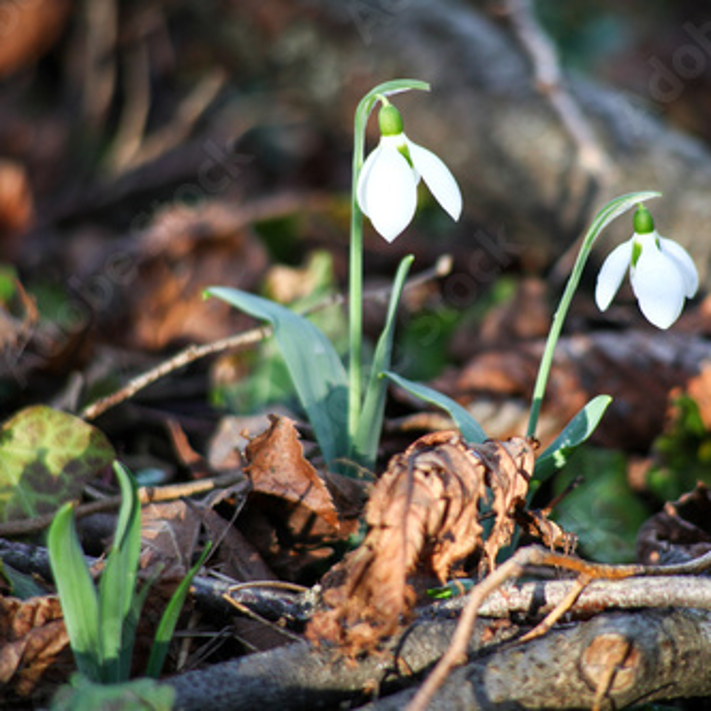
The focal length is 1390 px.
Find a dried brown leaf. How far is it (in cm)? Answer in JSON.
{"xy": [421, 532], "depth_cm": 35.2}
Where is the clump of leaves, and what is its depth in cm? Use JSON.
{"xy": [107, 601], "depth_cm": 34.8}
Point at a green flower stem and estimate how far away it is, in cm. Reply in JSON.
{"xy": [357, 238], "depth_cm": 41.6}
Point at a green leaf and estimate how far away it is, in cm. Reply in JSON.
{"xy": [120, 583], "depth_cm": 35.0}
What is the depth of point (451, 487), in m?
0.36
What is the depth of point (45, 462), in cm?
44.1
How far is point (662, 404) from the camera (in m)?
0.53
